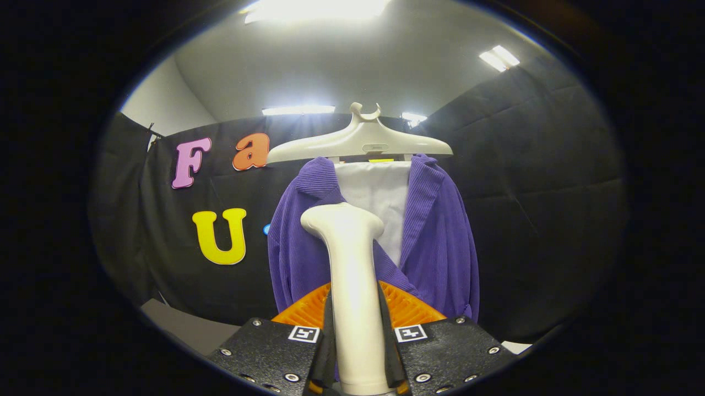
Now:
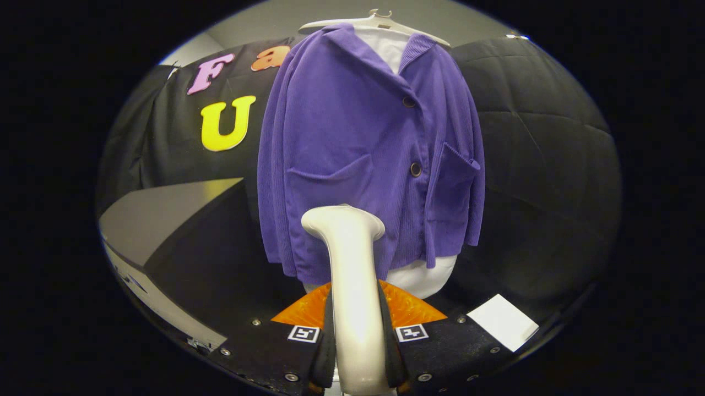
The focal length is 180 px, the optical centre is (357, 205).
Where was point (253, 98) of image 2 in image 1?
[243, 211]
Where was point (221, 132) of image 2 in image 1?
[219, 246]
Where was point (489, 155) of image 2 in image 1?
[487, 245]
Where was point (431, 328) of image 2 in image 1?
on the gripper
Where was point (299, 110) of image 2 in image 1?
hidden
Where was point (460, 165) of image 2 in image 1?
hidden
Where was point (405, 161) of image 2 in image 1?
hidden
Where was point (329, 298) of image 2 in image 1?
on the gripper
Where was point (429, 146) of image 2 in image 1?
hidden
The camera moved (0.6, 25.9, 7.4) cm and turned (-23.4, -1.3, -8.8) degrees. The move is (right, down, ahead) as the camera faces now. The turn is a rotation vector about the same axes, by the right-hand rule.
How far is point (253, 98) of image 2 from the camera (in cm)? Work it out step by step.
Same point in image 1: (243, 211)
Lens distortion: too large to triangulate
Estimated depth ≈ 63.4 cm
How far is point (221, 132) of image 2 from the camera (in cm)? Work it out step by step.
Same point in image 1: (219, 246)
Lens distortion: too large to triangulate
Estimated depth ≈ 63.6 cm
